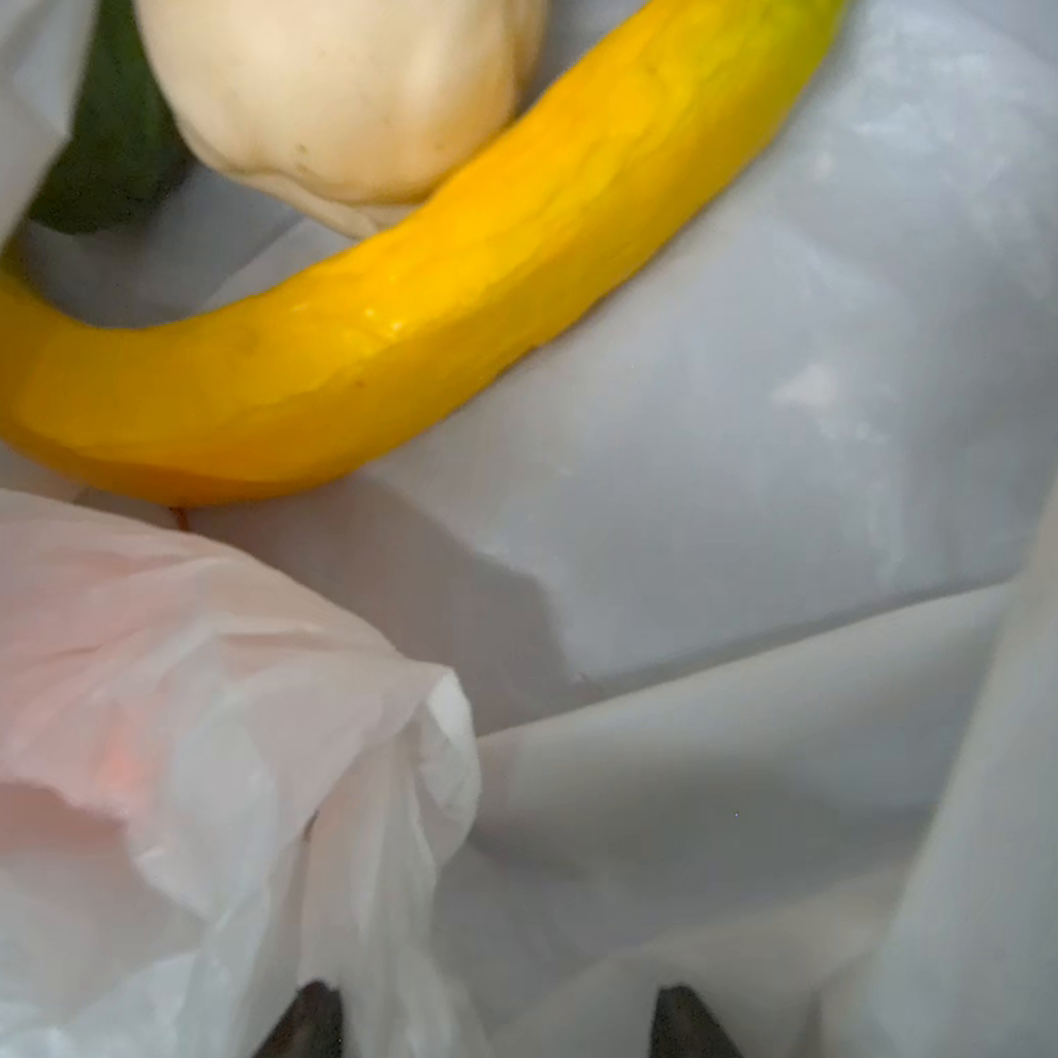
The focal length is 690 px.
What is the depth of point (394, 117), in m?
0.11
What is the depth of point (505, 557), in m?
0.14
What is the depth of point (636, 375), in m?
0.13
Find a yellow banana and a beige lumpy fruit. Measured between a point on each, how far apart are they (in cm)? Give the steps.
Yellow banana: at (243, 402), depth ~ 11.9 cm
Beige lumpy fruit: at (331, 100), depth ~ 10.4 cm
Difference across the image ~ 4.3 cm
Depth difference = 11.9 - 10.4 = 1.5 cm
Straight-line distance = sqrt(difference across the image**2 + depth difference**2) = sqrt(4.3**2 + 1.5**2) = 4.6 cm
